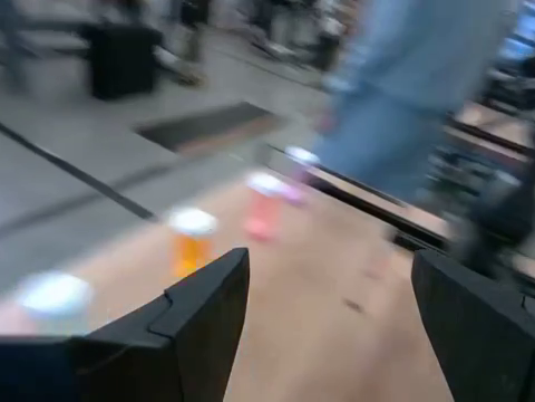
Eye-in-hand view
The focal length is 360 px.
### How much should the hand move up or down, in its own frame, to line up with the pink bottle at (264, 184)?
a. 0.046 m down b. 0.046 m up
a. 0.046 m down

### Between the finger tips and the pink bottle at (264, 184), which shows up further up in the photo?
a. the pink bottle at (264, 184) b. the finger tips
a. the pink bottle at (264, 184)

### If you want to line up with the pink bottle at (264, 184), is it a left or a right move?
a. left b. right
a. left

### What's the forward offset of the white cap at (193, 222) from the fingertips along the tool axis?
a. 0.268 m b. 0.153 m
b. 0.153 m

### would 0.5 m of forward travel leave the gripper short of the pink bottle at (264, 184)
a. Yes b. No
b. No

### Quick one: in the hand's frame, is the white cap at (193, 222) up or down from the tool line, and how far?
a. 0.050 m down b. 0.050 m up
a. 0.050 m down

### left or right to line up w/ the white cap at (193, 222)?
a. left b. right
a. left

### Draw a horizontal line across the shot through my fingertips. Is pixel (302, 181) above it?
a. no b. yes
b. yes

